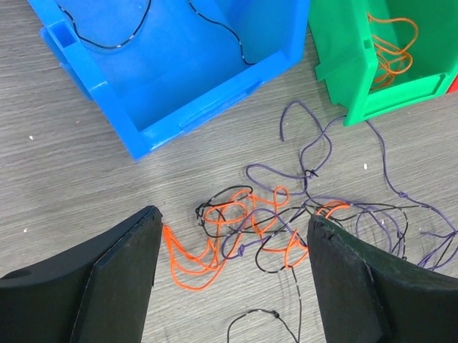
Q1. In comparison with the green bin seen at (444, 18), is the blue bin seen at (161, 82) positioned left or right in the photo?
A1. left

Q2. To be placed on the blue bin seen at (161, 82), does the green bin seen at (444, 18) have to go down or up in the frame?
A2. down

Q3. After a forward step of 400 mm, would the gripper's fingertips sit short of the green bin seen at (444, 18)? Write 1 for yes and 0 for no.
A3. 0

